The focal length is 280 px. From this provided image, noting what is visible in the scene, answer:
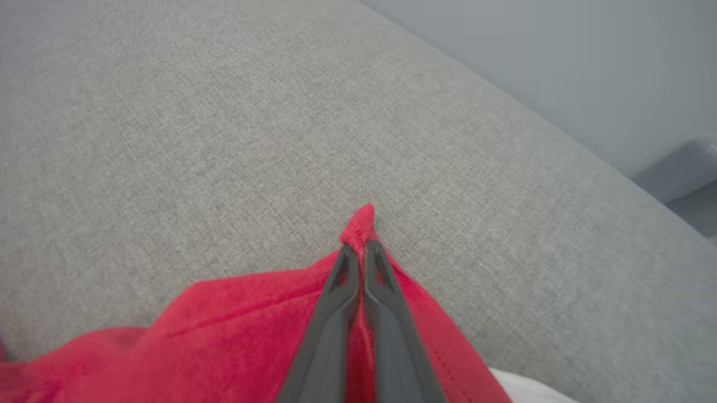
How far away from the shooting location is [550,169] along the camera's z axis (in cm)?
12.3

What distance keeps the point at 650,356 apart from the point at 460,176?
0.292 ft

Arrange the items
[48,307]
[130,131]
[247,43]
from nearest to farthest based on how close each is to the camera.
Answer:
1. [48,307]
2. [130,131]
3. [247,43]

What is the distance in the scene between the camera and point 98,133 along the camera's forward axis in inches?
5.62

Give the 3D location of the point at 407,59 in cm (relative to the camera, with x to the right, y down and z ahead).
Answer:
(2.7, -7.9, 16.2)

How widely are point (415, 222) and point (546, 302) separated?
2.09 inches

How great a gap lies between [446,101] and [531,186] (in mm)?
59

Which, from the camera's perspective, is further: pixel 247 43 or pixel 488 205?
pixel 247 43

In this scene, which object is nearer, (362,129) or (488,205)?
(488,205)

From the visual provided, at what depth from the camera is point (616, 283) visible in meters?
0.097

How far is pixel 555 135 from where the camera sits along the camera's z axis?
0.136 metres

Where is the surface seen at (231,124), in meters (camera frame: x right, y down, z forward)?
(-0.062, -0.037, 0.138)

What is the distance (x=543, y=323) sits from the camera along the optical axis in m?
0.091

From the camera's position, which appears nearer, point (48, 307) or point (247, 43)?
point (48, 307)

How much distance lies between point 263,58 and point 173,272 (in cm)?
12.2

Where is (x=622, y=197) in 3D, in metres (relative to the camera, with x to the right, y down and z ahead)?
(0.113, -0.002, 0.117)

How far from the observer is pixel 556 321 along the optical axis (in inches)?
3.57

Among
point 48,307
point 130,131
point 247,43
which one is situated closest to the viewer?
point 48,307

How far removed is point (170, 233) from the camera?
112 mm

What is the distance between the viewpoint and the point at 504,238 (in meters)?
0.106

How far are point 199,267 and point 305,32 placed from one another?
0.146 m

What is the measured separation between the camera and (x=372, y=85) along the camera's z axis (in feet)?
0.489

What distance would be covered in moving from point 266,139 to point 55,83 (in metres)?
0.154
